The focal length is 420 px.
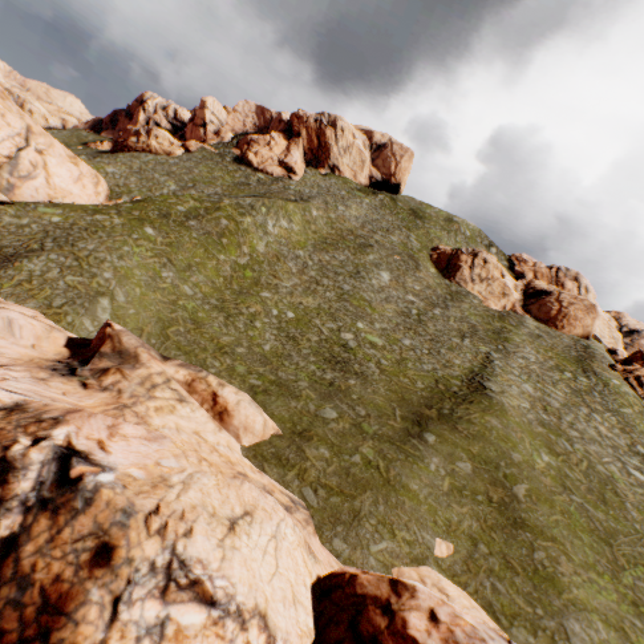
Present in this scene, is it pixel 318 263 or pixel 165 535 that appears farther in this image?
pixel 318 263

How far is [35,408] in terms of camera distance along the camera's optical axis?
11.9m

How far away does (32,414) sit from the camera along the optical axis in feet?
37.6

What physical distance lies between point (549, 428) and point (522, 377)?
7.73 metres

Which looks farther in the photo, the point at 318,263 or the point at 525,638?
the point at 318,263

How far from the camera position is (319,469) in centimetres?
2131

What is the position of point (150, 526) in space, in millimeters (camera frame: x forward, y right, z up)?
(9252, -3934, -4699)

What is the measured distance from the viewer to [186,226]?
4298 cm

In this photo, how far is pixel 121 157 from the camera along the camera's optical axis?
67519mm

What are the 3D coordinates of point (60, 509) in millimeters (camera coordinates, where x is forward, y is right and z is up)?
(9357, -6083, -4357)

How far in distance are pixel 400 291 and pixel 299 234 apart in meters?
14.8

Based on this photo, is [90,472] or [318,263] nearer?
[90,472]

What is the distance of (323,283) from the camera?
47747 millimetres

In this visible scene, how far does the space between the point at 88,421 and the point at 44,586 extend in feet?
13.9

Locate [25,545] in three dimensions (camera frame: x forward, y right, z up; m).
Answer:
(8.91, -6.63, -4.99)

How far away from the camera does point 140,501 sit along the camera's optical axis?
9.68 metres

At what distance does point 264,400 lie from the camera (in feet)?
87.6

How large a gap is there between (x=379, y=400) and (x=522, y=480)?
33.3 feet

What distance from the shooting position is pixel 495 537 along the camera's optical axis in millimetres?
20324

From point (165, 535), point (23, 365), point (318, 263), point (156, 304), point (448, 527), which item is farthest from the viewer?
point (318, 263)

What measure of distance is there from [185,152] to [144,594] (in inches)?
3200

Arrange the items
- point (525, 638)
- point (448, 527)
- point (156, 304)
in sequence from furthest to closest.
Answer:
point (156, 304)
point (448, 527)
point (525, 638)

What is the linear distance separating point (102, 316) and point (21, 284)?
501 centimetres
